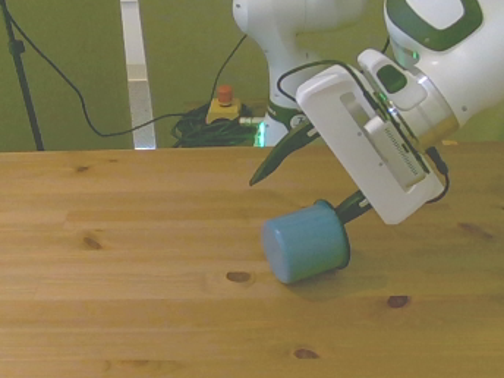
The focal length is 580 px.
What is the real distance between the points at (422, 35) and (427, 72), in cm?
4.0
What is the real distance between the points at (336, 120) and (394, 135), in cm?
6.5
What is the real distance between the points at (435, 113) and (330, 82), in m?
0.114
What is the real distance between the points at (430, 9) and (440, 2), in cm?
1.2
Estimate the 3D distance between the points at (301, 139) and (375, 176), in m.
0.096
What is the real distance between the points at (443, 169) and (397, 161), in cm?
5.8
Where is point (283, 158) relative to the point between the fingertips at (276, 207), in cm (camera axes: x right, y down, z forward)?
0.5, -5.6, -3.2
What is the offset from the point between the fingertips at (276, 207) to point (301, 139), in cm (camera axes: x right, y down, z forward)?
2.4, -7.7, -4.1
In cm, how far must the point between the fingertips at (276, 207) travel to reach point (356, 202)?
9.4
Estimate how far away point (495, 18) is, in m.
0.596
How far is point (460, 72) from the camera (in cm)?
59.9
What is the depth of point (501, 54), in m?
0.585
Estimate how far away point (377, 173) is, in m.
0.656
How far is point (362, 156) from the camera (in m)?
0.650
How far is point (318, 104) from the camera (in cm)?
63.0
